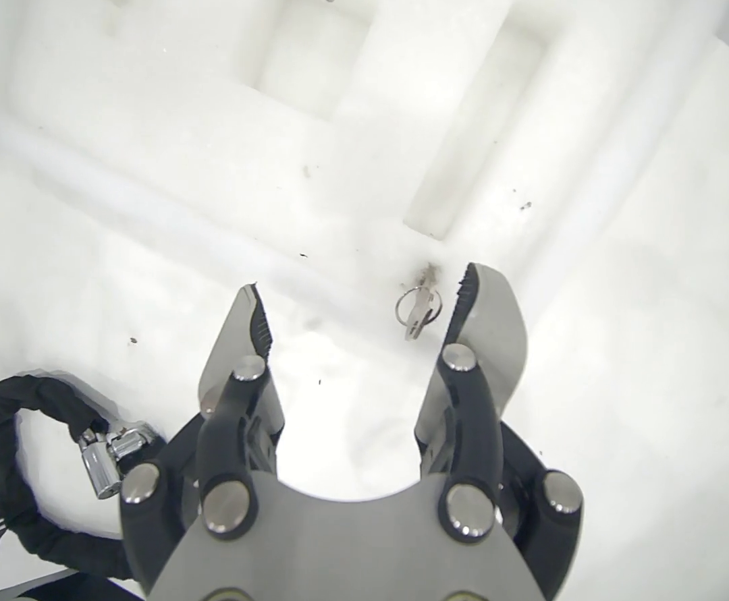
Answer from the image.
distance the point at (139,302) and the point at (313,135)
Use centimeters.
roughly 16.5 centimeters
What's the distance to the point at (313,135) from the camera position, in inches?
roughly 5.5 inches
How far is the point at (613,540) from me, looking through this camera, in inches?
roughly 8.8 inches
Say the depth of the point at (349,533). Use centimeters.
roughly 5.7 centimeters
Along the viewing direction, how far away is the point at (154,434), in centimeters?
roughly 23.8 centimeters
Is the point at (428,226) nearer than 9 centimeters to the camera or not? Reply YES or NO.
NO
